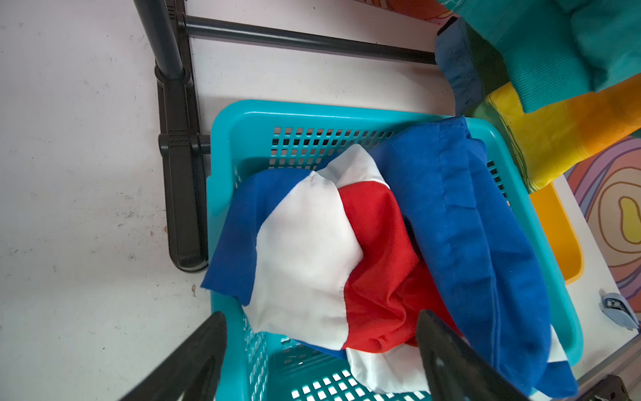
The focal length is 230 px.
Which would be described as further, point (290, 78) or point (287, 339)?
point (290, 78)

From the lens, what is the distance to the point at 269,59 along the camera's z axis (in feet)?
1.10

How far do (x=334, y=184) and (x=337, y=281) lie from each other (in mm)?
75

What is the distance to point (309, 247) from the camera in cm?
17.7

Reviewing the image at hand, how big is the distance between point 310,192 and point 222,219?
0.07 metres

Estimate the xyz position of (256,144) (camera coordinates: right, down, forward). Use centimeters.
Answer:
(-6.0, -5.0, 21.2)

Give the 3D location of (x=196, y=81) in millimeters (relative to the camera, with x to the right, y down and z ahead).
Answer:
(-159, -144, 288)

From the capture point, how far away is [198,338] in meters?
0.08

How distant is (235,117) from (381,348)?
0.21 meters

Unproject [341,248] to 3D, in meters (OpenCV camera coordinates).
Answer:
(0.017, 0.036, 0.186)

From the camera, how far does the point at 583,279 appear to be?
43.8cm

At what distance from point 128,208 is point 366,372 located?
26.8 cm

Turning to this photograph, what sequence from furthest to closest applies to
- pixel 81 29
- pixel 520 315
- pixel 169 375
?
pixel 81 29, pixel 520 315, pixel 169 375

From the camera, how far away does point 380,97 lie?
0.39 meters

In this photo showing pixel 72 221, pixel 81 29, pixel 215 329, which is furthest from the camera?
pixel 81 29

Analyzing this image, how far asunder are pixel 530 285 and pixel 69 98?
44.4cm

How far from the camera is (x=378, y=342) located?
0.18 m

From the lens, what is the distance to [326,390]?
0.21 m

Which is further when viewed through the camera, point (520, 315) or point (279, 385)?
point (279, 385)

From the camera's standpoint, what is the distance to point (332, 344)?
16.4 centimetres

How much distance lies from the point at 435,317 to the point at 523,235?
134mm

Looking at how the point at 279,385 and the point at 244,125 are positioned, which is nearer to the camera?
the point at 244,125

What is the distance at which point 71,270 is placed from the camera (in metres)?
0.20
